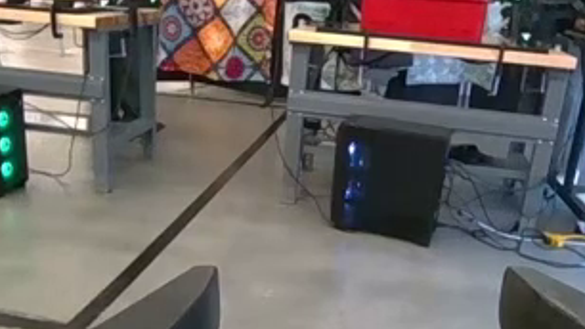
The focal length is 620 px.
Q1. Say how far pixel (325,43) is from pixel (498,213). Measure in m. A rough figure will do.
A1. Just about 1.2 m.

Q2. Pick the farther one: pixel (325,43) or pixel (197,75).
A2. Pixel (197,75) lies farther out.

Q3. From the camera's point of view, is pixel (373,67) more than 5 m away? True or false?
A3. false

